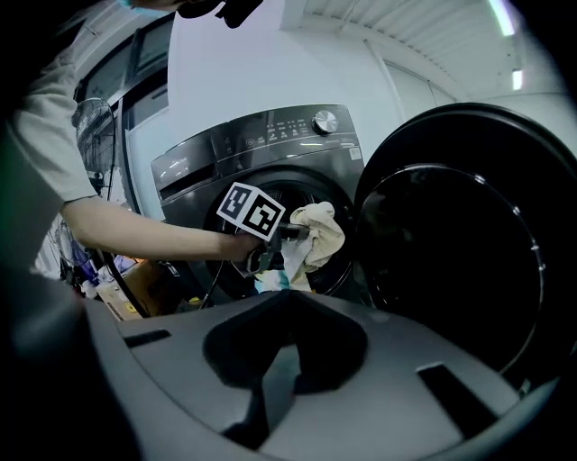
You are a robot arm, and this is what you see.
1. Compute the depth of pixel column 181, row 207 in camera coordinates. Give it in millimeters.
Roughly 297mm from the viewpoint.
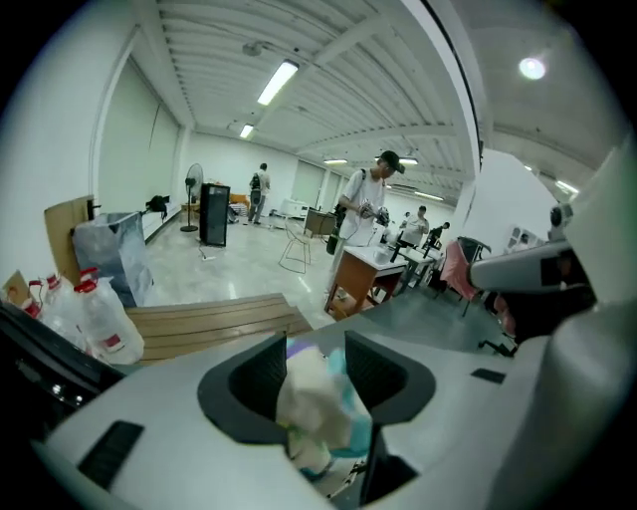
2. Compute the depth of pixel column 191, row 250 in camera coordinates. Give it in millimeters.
Roughly 2104mm from the viewpoint.
